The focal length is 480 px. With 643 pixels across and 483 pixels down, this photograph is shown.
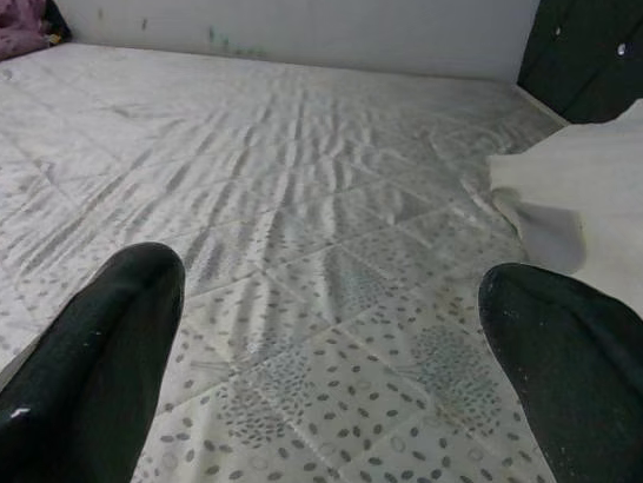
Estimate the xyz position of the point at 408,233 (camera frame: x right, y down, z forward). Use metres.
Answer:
(0.104, -0.009, 0.585)

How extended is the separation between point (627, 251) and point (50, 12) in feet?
4.714

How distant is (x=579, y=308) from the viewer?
0.248 ft

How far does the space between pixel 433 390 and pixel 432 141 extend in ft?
1.974

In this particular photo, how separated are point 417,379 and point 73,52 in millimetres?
1284

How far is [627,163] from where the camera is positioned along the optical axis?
18.62 inches

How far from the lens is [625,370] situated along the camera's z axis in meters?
0.064

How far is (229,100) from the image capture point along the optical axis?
3.235ft

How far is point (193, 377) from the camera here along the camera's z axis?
35.4 cm

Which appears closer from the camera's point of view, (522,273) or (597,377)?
(597,377)

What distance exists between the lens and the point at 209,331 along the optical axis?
39.9 centimetres

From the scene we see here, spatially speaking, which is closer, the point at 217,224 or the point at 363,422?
the point at 363,422

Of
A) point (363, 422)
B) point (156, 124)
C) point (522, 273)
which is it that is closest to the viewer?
point (522, 273)

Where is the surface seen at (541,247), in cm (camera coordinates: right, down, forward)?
(23.4, 0.7, 51.8)

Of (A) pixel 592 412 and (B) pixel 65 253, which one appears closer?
(A) pixel 592 412

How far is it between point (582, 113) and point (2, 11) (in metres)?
1.416

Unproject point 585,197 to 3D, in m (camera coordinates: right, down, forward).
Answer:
(0.254, -0.042, 0.469)

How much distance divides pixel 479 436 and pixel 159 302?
31.6 centimetres

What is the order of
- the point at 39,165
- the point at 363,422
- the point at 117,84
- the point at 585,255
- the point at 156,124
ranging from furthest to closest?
the point at 117,84 > the point at 156,124 > the point at 39,165 > the point at 585,255 > the point at 363,422

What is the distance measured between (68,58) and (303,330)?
1.130 m

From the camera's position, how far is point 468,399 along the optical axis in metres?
0.369

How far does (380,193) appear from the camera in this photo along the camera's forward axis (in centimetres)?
67.3

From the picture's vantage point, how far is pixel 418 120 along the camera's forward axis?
3.242 feet
